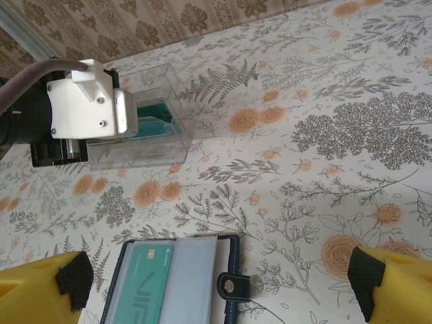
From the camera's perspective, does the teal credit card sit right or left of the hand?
Left
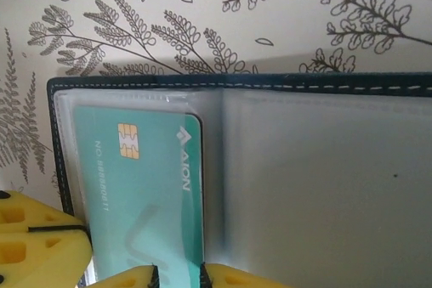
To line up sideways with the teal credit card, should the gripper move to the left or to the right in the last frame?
Left
